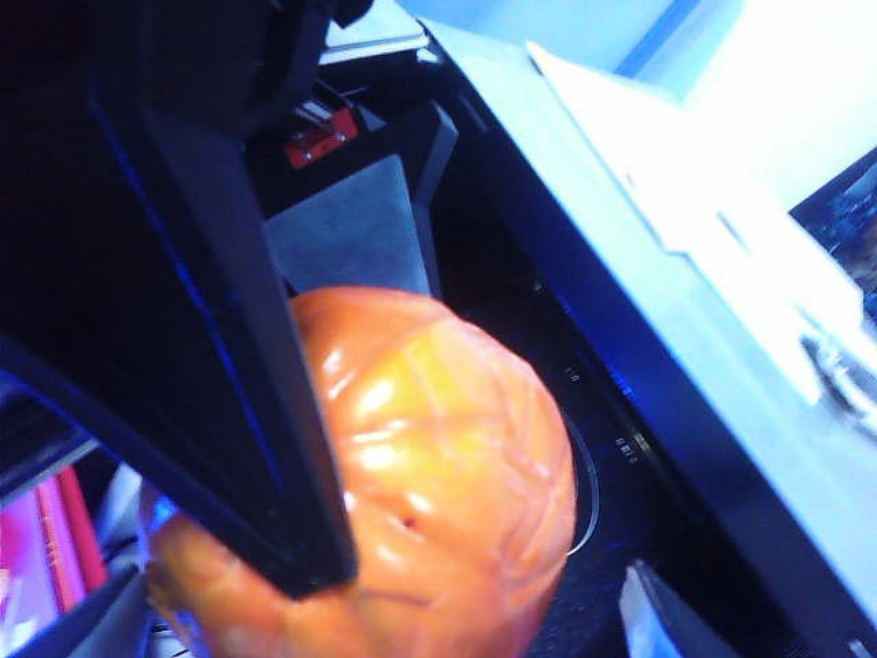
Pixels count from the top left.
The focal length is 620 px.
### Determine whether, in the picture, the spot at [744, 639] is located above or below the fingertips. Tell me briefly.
In the picture, the spot at [744, 639] is below the fingertips.

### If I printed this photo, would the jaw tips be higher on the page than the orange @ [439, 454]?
No.

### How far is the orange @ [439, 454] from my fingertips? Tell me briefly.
The gap from the gripper tips to the orange @ [439, 454] is around 0.9 inches.

